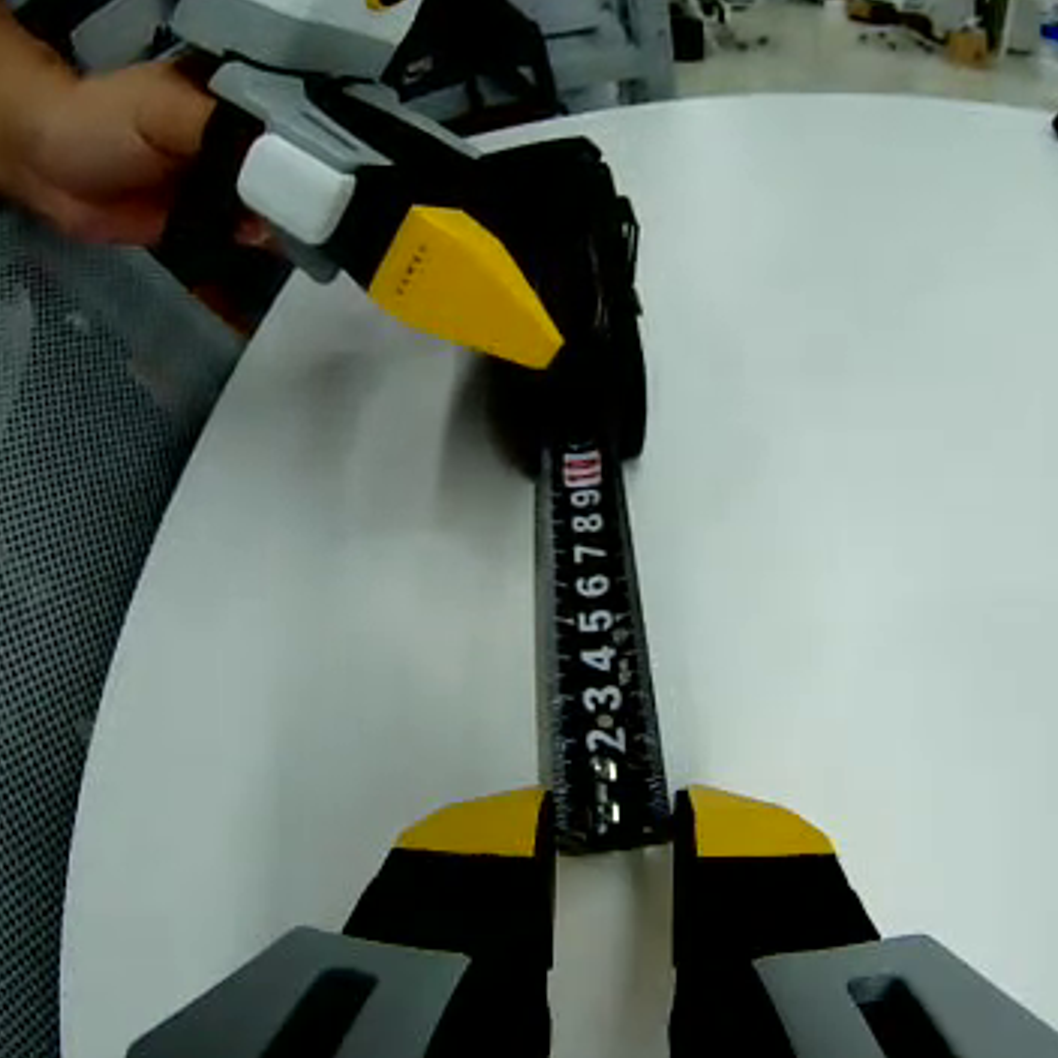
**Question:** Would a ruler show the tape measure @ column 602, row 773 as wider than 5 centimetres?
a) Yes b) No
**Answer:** b

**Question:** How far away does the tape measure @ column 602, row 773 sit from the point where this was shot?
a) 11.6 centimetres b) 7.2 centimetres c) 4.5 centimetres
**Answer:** a

